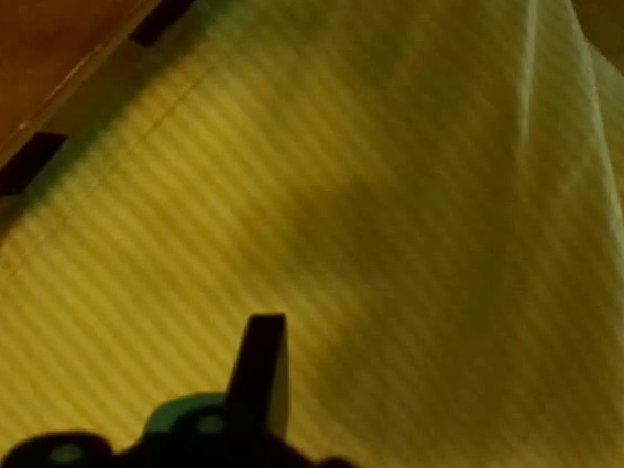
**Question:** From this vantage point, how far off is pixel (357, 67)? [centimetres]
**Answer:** The depth is 33.4 centimetres.

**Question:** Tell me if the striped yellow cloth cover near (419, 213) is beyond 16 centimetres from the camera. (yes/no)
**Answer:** Yes

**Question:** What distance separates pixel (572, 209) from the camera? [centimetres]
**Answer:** Close to 31.9 centimetres.

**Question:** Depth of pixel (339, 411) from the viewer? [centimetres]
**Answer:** I'd say 34.1 centimetres.

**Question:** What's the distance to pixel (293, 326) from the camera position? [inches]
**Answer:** Around 13.2 inches.

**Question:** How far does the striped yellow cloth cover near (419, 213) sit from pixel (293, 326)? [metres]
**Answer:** approx 0.070 metres

